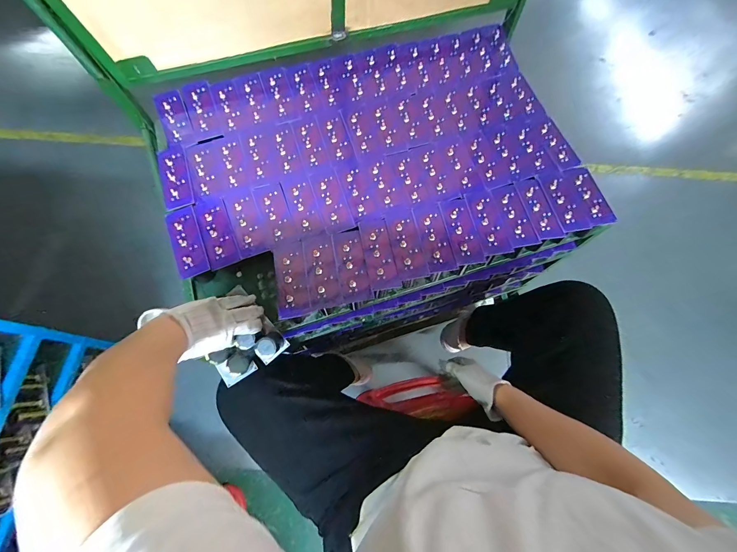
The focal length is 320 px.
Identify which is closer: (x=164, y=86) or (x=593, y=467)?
(x=593, y=467)

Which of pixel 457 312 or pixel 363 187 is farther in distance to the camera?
pixel 457 312

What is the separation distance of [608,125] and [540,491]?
273.5 cm

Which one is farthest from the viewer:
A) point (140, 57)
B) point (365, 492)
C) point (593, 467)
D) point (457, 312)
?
point (457, 312)

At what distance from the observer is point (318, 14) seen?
612 mm

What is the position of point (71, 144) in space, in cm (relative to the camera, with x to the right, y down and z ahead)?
(-137.1, -60.4, 149.3)

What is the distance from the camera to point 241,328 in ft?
1.63

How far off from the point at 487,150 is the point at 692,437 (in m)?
1.65

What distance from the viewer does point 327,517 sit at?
1.657ft

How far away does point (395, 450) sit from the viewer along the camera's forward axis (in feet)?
1.78

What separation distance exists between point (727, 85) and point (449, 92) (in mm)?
1690

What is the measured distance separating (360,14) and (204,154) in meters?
0.42

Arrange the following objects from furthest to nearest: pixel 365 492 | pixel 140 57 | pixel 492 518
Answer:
pixel 140 57 > pixel 365 492 > pixel 492 518

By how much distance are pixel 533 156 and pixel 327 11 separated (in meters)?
0.49

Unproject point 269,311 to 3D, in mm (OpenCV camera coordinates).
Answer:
(-182, 65, 596)

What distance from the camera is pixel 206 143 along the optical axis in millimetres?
656

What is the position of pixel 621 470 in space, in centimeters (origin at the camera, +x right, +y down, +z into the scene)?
(30.9, 23.8, 39.6)

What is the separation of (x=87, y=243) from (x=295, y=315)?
1.69 meters

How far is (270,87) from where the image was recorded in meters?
0.70

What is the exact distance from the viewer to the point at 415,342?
1.20 m

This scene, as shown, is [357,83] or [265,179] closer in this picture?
[265,179]

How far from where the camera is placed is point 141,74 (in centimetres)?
60.9

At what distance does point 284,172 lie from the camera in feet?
2.10
